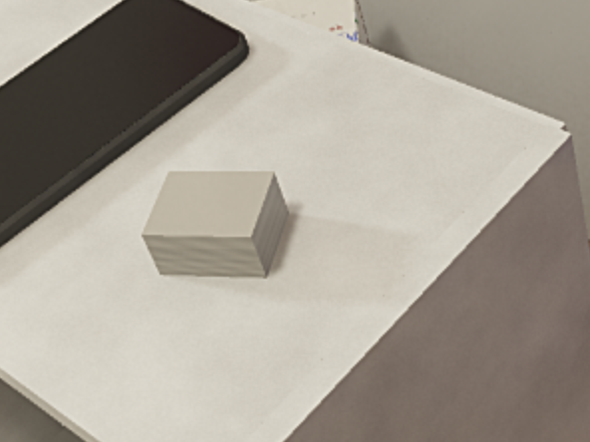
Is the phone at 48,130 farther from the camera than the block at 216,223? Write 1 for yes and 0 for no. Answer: 1
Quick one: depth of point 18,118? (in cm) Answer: 51.4 cm
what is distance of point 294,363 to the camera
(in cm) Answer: 41.2 cm
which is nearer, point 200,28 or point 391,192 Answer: Point 391,192
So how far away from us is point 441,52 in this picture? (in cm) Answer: 71.5 cm
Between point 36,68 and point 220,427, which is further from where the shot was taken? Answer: Point 36,68
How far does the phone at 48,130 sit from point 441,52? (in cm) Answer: 27.3 cm
